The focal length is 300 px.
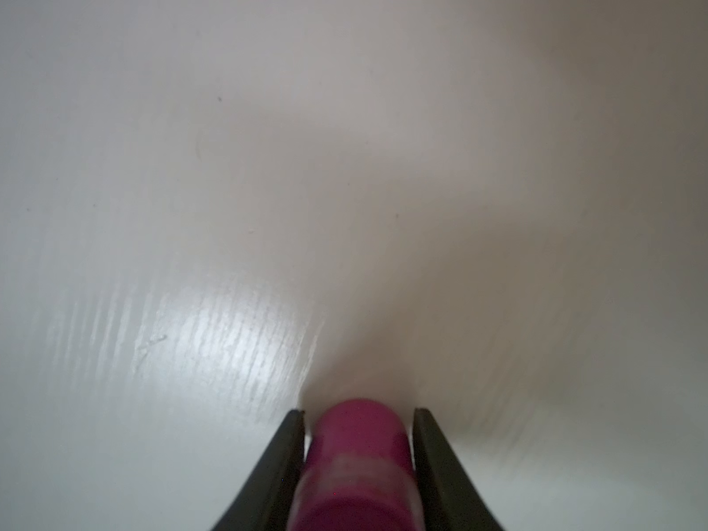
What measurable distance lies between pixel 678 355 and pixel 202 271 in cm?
15.1

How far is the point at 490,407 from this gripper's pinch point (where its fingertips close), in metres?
0.045

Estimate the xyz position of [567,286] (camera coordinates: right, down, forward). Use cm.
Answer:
(6.5, 0.6, 9.1)

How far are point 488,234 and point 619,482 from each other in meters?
0.098

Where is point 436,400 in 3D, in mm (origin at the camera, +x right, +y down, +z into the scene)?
(27, 41, 98)

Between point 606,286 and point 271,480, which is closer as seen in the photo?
point 271,480

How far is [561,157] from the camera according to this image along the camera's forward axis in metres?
0.084

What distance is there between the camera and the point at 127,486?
0.323 ft

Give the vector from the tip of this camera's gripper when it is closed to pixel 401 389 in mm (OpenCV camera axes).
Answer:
(15, -12, 1)

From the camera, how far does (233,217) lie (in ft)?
0.272

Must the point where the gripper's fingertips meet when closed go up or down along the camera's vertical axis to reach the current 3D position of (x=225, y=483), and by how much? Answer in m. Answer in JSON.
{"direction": "down", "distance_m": 0.019}

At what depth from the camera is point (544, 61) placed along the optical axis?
0.079 metres

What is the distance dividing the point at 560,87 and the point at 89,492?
0.184 metres

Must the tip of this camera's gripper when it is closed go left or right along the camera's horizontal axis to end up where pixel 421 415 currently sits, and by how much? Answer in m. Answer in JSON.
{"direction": "right", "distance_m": 0.020}

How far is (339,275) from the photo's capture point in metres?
0.088

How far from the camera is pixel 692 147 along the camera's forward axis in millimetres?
84

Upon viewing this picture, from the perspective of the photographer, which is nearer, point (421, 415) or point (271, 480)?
point (271, 480)

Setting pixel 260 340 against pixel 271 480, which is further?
pixel 260 340

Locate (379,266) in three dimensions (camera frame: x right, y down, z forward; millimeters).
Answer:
(8, 0, 88)

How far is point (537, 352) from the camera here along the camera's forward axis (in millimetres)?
95

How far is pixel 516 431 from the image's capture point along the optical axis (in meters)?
0.101

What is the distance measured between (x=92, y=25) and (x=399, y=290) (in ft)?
0.331

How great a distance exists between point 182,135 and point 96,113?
22 millimetres

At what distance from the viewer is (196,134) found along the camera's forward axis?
7.8 centimetres

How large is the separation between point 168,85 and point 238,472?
4.36 inches
